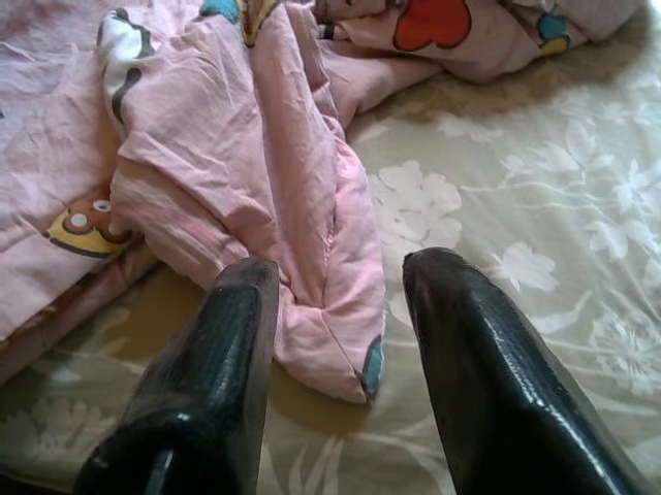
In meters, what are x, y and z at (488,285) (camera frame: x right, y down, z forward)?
(0.029, 0.008, 0.074)

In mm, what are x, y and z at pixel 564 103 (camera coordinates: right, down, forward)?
(246, -144, 424)

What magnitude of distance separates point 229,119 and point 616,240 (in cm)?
32.8

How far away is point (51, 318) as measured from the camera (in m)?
0.273

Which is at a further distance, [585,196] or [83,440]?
[585,196]

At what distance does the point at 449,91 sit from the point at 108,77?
12.44 inches

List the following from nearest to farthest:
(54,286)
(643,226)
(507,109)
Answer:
(54,286) → (643,226) → (507,109)

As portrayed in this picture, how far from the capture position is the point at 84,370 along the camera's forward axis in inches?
11.44

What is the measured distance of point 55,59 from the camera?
1.393 ft

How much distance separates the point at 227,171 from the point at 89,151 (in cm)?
12.5

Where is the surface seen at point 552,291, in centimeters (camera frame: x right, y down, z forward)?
(17.4, 3.8, 31.6)

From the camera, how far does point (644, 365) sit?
288mm

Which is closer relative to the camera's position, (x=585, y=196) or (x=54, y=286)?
(x=54, y=286)

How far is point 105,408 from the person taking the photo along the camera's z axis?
11.27 inches

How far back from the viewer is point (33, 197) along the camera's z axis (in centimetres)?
30.0

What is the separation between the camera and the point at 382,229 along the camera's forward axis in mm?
340

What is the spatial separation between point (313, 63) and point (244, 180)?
0.449 feet

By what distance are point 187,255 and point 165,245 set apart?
1.5cm

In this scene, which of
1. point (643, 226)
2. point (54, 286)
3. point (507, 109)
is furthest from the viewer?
point (507, 109)

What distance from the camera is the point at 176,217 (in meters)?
0.269

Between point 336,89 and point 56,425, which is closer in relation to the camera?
point 56,425

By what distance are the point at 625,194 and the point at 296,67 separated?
0.309 metres

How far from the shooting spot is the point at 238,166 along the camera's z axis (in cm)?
29.8
